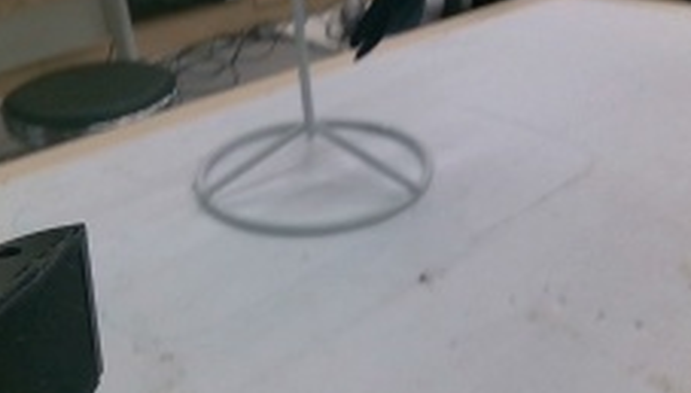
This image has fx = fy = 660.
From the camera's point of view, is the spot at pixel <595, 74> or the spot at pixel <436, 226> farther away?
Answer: spot at pixel <595, 74>
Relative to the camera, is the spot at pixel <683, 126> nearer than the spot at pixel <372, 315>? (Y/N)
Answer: N
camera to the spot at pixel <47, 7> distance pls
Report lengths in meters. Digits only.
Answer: 1.839
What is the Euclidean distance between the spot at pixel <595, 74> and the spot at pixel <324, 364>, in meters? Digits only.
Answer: 0.358
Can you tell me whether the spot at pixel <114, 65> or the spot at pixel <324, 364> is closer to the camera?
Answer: spot at pixel <324, 364>
